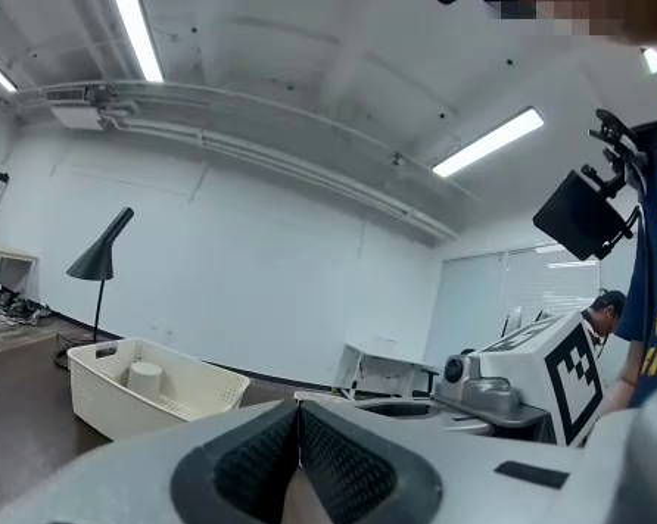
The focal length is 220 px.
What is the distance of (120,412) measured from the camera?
0.223 metres

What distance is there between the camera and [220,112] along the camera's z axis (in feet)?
8.770

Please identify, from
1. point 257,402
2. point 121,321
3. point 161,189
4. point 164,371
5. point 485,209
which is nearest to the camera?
point 164,371

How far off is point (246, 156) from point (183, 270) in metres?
1.640

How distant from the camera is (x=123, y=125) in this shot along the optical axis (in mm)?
2017

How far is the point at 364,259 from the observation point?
10.948 ft

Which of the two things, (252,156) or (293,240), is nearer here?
(252,156)

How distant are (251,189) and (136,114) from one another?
1.948 m

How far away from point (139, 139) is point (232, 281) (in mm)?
2660

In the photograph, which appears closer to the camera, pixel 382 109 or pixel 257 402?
pixel 257 402

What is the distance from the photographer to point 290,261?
2952 mm

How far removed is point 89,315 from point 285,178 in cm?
335.2

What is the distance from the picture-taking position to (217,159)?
111.32 inches

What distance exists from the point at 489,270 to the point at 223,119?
4092mm

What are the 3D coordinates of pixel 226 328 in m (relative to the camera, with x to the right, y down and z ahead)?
(-1.290, 0.838, 2.528)

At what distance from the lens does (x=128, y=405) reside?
0.228 metres

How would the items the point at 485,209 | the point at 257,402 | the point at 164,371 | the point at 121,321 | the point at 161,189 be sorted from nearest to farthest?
the point at 164,371 < the point at 257,402 < the point at 121,321 < the point at 161,189 < the point at 485,209

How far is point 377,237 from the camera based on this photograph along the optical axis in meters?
3.484

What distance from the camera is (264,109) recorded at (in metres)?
2.615

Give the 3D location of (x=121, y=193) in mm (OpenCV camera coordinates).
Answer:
(-2778, -1061, 2267)

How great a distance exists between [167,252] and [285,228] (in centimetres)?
159.6

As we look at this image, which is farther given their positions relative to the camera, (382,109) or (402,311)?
(402,311)

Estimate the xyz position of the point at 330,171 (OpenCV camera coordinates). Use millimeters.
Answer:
(43, -1111, 2685)
